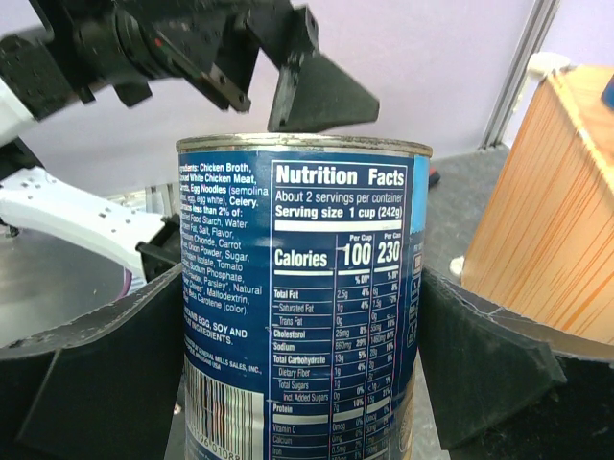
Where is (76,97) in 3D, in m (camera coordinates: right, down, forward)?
(-0.174, -0.101, 0.280)

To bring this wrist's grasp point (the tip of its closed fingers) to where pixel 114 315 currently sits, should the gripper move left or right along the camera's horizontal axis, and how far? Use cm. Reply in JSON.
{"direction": "left", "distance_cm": 4.6}

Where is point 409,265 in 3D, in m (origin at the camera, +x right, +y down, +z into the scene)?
(0.029, 0.010, 0.105)

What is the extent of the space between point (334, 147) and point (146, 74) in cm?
22.3

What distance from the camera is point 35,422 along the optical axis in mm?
62

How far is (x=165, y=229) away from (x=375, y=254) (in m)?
0.364

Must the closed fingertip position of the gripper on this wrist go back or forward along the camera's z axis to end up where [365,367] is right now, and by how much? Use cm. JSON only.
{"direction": "back", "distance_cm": 5.1}

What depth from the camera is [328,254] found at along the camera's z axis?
0.297 feet

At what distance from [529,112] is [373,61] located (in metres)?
0.380

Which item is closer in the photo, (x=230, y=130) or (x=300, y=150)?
(x=300, y=150)

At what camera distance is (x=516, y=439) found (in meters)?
0.075

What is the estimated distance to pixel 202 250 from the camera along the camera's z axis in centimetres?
9.9

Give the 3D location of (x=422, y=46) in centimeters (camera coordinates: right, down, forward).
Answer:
(22.2, -35.6, 71.5)

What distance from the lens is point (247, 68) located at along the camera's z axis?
0.248 m

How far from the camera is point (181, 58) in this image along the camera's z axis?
0.185 metres

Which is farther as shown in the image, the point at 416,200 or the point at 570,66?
the point at 570,66

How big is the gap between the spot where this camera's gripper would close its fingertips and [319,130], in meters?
0.117

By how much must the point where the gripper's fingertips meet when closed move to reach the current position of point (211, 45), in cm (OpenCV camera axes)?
(-4.9, -11.5, 4.7)

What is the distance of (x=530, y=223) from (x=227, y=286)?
1.073ft

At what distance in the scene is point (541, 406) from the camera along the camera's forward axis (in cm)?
6.5

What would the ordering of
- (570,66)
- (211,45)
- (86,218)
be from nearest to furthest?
1. (211,45)
2. (570,66)
3. (86,218)

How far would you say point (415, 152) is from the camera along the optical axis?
9.9 centimetres

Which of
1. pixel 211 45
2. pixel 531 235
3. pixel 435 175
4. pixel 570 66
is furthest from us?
pixel 435 175

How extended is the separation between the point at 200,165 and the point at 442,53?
2.572ft

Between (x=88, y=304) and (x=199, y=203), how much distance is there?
0.502 m

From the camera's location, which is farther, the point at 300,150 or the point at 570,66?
the point at 570,66

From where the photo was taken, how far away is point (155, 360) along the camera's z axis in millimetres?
106
